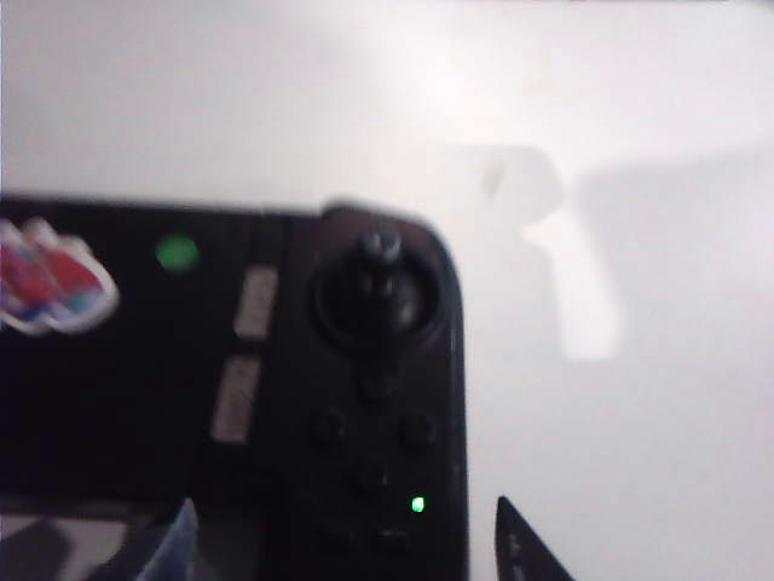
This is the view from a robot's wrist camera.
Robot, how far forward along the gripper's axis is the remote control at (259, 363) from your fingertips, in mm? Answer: approximately 36 millimetres
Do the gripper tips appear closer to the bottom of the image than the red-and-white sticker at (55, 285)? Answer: yes
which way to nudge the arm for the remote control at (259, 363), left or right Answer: left
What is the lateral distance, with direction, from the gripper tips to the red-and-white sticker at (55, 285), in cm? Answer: left by 7.7 centimetres
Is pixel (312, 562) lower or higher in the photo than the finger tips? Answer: lower
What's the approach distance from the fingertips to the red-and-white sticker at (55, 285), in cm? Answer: approximately 5.4 centimetres
